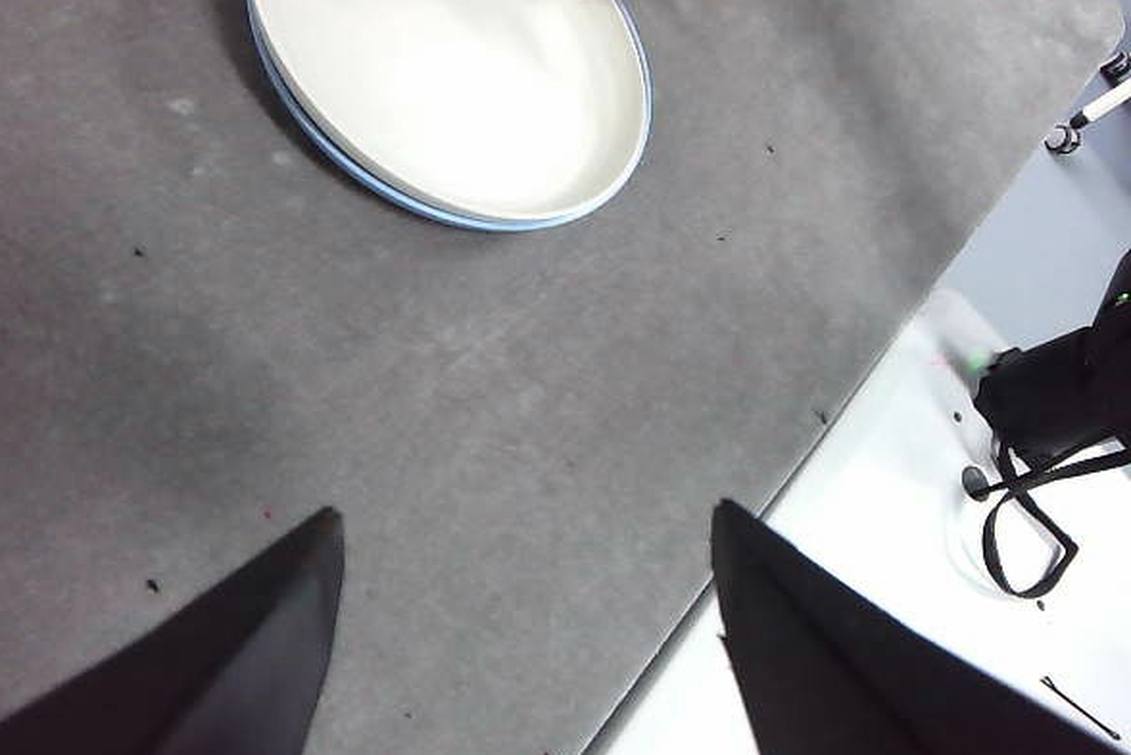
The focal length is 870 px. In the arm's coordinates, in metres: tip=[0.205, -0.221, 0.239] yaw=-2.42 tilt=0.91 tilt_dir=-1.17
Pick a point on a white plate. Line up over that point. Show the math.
White plate: pixel (450, 31)
Where the gripper would land: (295, 683)
Gap right in the picture ≈ 0.035 m
Gap up in the picture ≈ 0.301 m
Picture right, in the arm's axes = (cos(yaw), sin(yaw)) = (cos(-2.42), sin(-2.42)) = (-0.751, -0.661)
Picture up, in the arm's axes = (-sin(yaw), cos(yaw)) = (0.661, -0.751)
Move = gap right × picture right + gap up × picture up = 0.035 × (-0.751, -0.661) + 0.301 × (0.661, -0.751) = (0.173, -0.249) m
Goal = tip + move = (0.205, -0.221) + (0.173, -0.249) = (0.378, -0.470) m
Distance to move = √(0.173² + (-0.249)²) = 0.303 m
Lined up already (within 0.02 m)? 0.303 ≥ 0.02, so no
